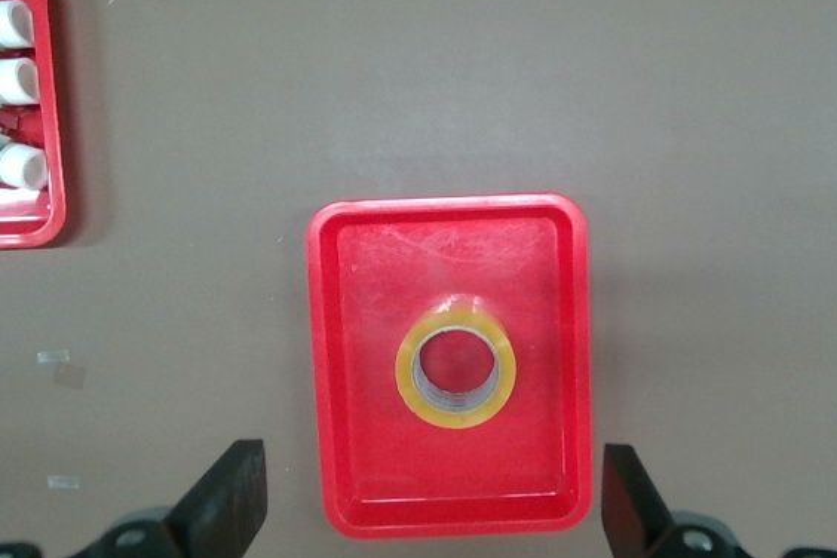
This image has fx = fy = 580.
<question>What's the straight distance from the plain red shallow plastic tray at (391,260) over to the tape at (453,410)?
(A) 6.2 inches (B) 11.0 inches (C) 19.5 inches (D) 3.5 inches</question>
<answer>A</answer>
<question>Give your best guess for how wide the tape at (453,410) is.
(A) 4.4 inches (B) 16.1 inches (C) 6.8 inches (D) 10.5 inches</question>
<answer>A</answer>
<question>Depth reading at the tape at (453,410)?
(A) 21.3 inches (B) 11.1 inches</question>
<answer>A</answer>
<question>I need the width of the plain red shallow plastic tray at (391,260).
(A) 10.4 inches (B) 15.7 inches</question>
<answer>A</answer>
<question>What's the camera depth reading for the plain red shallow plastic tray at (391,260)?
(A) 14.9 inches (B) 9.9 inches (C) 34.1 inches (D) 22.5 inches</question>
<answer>D</answer>
